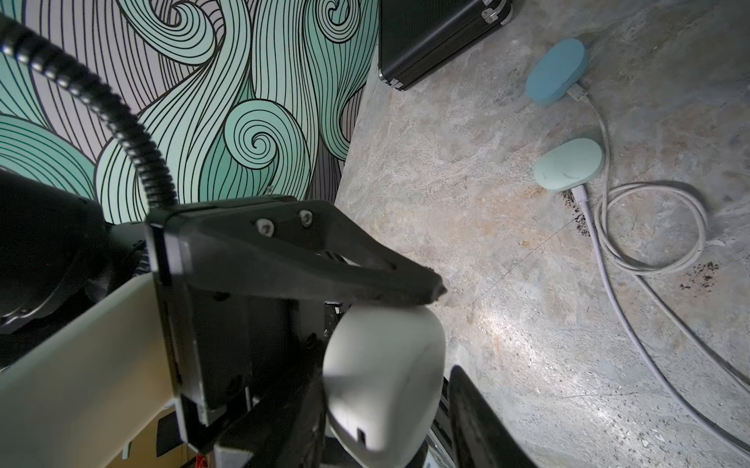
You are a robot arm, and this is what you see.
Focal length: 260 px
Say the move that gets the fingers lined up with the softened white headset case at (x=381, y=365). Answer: left 0.1 centimeters and up 2.0 centimeters
